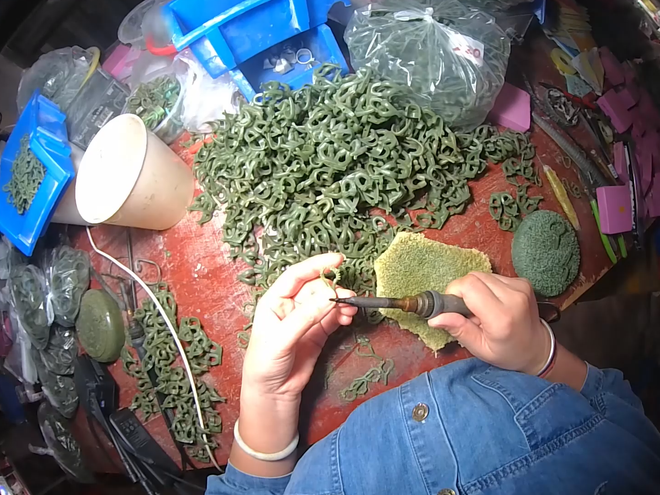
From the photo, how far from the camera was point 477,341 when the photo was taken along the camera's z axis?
0.677ft

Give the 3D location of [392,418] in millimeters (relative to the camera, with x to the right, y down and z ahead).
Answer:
(51, 146, 205)

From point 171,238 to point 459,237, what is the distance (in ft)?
1.150

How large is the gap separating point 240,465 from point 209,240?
0.872ft

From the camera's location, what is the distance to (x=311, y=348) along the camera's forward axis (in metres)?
0.256

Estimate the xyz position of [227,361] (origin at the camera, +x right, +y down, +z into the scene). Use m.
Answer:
(-0.123, 0.132, 0.299)

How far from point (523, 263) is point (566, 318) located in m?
1.088

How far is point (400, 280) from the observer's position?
25.1 cm

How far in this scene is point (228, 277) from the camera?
1.020ft

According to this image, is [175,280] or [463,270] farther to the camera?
[175,280]

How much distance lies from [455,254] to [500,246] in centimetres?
8.8

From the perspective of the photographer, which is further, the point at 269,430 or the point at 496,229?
the point at 496,229

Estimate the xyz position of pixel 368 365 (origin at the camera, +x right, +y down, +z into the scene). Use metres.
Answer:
(0.041, 0.129, 0.287)

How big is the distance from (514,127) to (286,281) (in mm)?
344

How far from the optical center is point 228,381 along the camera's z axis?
297mm

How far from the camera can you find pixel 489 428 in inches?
6.09

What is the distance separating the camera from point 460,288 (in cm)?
20.9

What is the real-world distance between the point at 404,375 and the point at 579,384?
223mm

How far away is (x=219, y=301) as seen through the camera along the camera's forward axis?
1.016 feet

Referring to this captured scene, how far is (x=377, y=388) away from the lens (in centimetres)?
28.2

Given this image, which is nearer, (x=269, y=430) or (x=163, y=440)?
(x=269, y=430)
